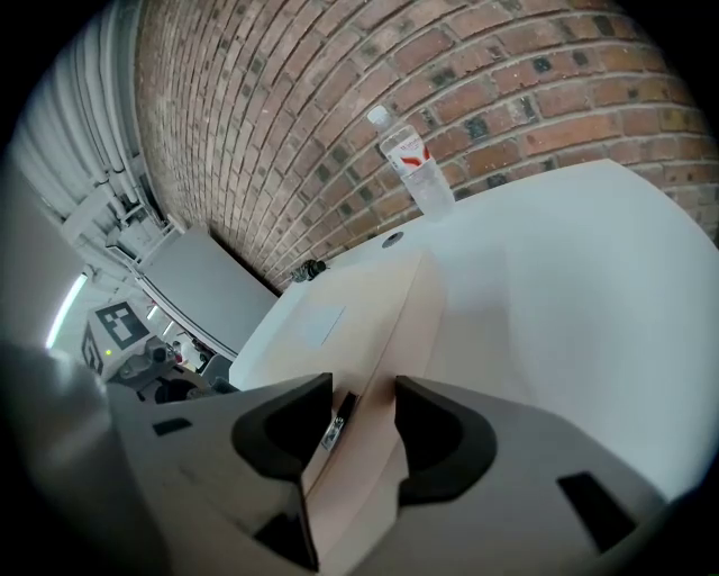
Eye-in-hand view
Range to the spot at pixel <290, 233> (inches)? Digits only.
26.2
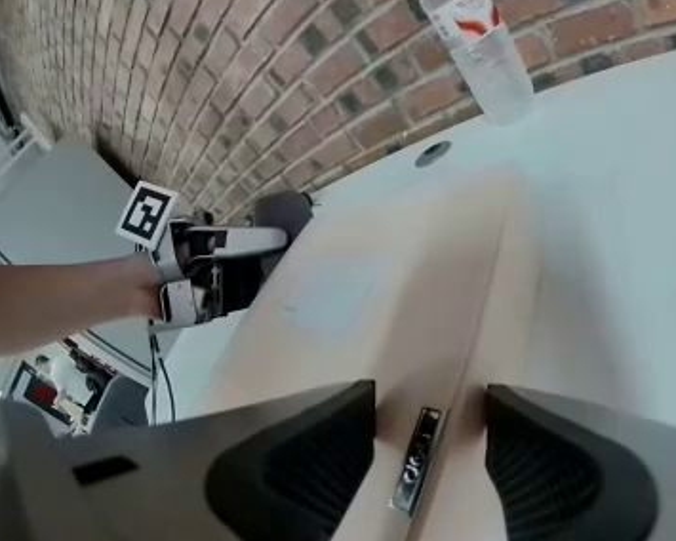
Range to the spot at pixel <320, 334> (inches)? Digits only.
6.5
